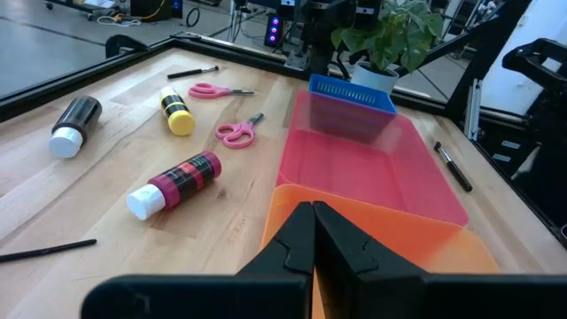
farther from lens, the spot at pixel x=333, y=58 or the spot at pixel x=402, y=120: The spot at pixel x=333, y=58
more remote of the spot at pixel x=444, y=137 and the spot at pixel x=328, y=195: The spot at pixel x=444, y=137
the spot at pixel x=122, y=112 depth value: 41.4 centimeters
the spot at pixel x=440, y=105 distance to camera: 74.6 centimeters
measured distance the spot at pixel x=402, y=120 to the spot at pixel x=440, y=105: 36.7 centimeters
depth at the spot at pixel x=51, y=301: 19.5 centimeters
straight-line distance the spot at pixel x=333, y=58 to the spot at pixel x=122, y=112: 50.1 centimeters
